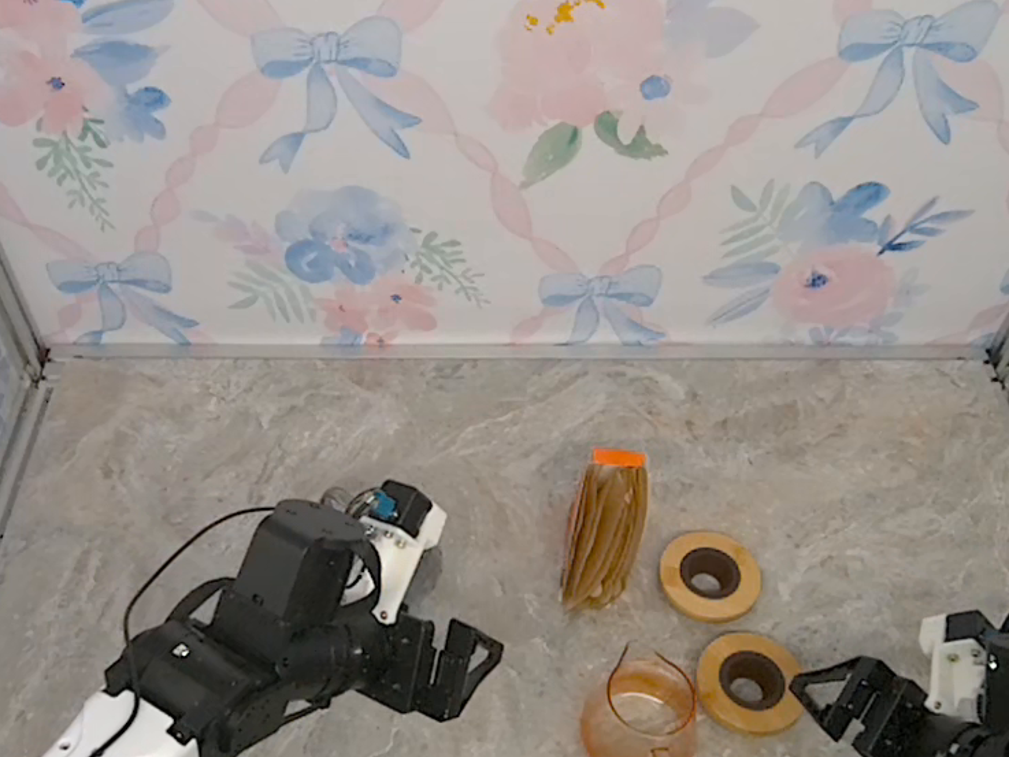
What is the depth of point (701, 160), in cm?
109.1
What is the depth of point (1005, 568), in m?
1.062
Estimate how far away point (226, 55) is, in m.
0.995
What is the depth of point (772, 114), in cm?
105.1
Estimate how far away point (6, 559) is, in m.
1.063
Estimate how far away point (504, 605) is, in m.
1.025
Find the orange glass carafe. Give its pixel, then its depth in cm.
(631, 737), 95.2 cm
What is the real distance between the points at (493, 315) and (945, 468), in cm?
54.8
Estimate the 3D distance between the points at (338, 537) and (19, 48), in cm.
67.6
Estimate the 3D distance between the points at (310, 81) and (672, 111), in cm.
36.9
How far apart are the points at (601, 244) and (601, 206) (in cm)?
6.2
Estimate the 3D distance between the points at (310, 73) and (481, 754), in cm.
67.8
